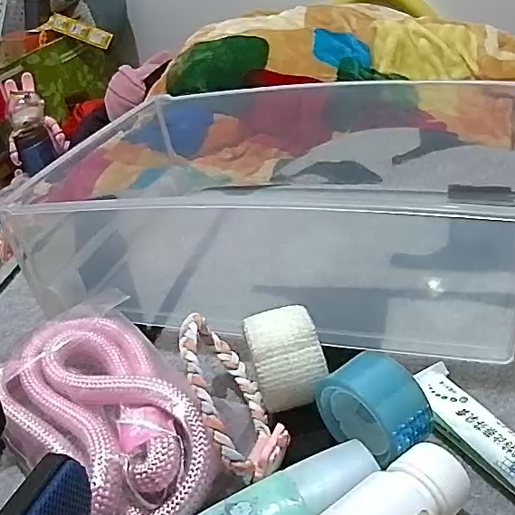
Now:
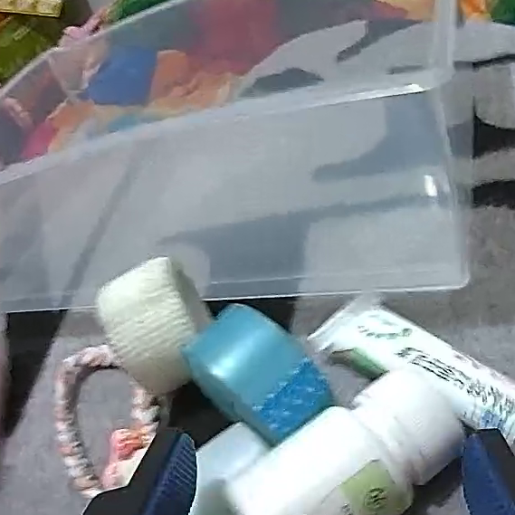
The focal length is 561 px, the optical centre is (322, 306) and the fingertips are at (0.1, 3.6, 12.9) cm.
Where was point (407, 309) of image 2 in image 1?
[463, 375]
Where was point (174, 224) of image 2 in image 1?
[263, 277]
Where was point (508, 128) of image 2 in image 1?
out of view
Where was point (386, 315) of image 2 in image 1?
[449, 383]
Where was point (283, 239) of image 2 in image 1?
[365, 305]
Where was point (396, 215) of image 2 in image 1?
[461, 305]
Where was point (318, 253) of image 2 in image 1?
[393, 322]
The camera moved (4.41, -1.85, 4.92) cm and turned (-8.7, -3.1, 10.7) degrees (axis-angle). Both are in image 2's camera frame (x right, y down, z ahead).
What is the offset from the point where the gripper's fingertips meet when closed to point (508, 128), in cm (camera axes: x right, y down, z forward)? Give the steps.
In image 1: out of view, so can't triangulate
Depth by eye ≈ 20.8 cm
Right of the camera ≈ 7.4 cm
Down from the camera ≈ -7.1 cm
From the fingertips = (right, down, depth) − fingertips = (7.4, -7.1, 20.8) − (0.1, 3.6, 12.9) = (7.3, -10.7, 7.9) cm
If I closed now, would that point be between the fingertips? no
